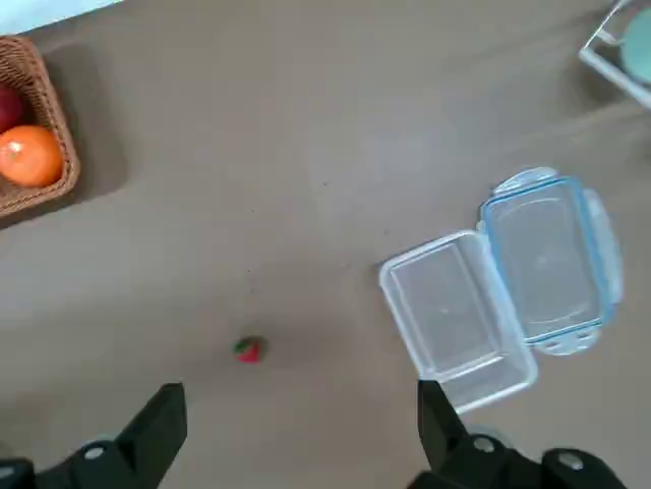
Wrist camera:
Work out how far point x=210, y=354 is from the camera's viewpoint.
roughly 54.6 cm
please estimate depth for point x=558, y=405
roughly 52.8 cm
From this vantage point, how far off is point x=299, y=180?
roughly 51.9 cm
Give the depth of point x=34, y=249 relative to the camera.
roughly 54.4 cm
